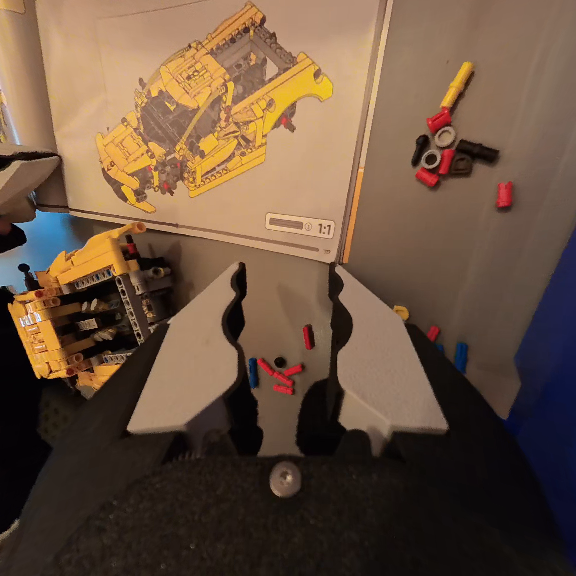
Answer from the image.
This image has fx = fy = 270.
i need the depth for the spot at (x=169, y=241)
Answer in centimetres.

21.8 cm

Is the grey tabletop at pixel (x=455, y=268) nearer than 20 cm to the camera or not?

yep

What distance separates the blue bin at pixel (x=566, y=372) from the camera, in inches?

2.9 in

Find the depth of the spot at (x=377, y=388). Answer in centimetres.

7.0 cm

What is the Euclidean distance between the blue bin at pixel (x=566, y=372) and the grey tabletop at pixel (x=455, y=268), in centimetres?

6.6 cm

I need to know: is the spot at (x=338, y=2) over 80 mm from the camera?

yep

